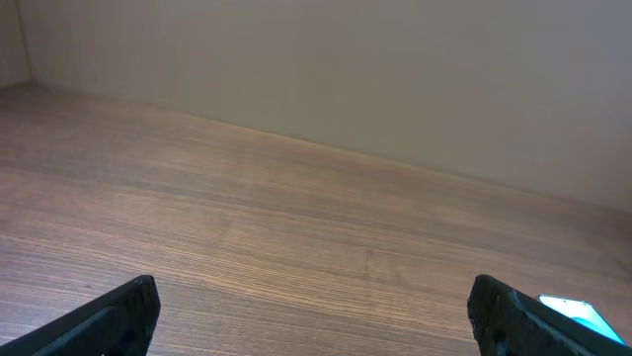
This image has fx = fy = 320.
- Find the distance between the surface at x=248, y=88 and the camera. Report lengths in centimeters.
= 59.7
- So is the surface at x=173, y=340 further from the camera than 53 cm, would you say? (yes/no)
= no
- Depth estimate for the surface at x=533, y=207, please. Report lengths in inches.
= 23.0
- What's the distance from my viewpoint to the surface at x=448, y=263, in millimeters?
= 395
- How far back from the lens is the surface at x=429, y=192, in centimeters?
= 54.9
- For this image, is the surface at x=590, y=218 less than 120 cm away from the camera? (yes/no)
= yes
